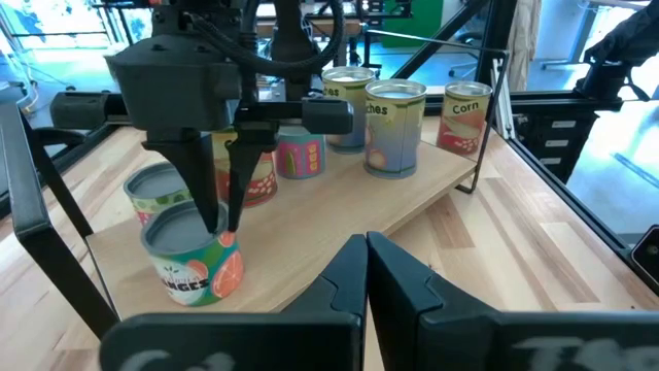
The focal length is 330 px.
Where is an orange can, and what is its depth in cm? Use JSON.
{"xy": [191, 256], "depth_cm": 22.8}
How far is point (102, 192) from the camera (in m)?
0.469
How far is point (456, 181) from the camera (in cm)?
39.5
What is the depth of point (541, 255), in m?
0.348
